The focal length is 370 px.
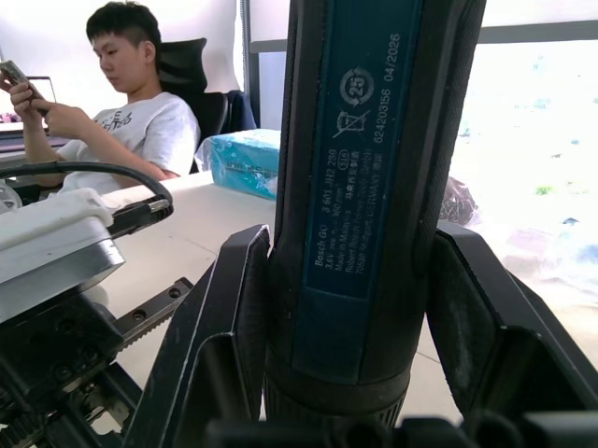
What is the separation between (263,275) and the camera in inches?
3.32

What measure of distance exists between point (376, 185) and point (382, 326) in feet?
0.100

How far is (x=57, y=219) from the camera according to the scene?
0.097 meters

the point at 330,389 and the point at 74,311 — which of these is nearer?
the point at 330,389

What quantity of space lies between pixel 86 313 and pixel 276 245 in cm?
9.3

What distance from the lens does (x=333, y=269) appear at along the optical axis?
0.072 meters

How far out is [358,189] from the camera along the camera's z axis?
0.217 ft

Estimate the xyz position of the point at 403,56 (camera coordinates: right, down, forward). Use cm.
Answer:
(1.7, -2.7, 5.9)

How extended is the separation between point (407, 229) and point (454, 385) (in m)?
0.032

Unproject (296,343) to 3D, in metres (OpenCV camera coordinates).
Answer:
(0.000, 0.027, 0.081)

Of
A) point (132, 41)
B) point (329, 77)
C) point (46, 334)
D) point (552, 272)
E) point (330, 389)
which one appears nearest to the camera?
point (329, 77)

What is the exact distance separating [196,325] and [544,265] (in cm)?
39.9

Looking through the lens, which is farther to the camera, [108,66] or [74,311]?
[108,66]

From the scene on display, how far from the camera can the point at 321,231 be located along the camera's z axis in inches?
2.77

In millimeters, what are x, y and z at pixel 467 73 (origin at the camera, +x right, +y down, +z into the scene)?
(30, -26, 63)

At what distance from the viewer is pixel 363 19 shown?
0.060 meters

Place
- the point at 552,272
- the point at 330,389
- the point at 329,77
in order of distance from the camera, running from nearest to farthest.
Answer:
the point at 329,77 < the point at 330,389 < the point at 552,272

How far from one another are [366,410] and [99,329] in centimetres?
10.1

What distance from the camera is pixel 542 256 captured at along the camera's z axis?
0.373 m

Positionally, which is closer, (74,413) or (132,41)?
(74,413)

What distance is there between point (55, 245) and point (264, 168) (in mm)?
475

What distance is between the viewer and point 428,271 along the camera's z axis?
0.078 metres

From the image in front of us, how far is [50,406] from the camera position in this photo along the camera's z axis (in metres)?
0.123
